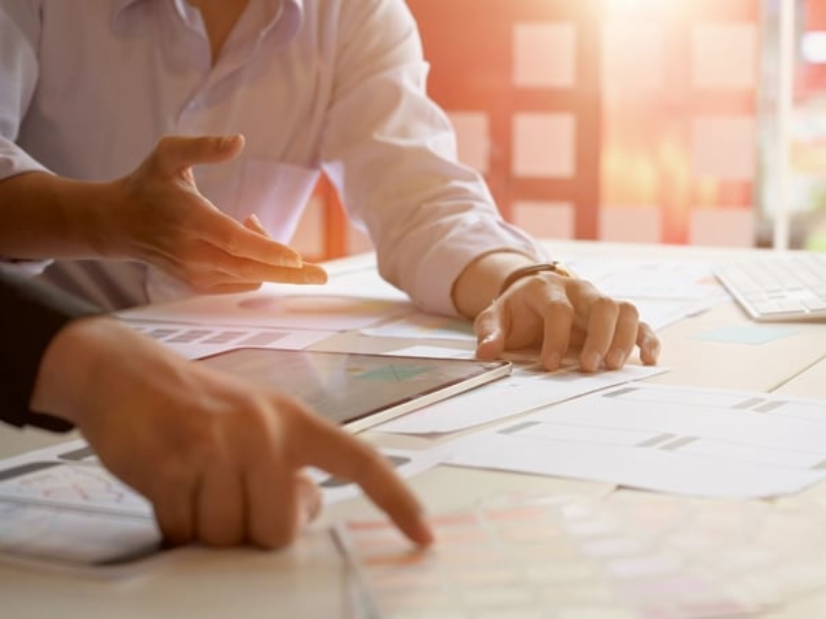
From where the picture was taken, the tablet at [358, 381] is about 1.32 m away.
As the crow flies, the tablet at [358, 381] to the blue sticky note at [745, 334] is 0.37 m.
The real-world length of the blue sticky note at [745, 334] comes to approximately 0.08 m.
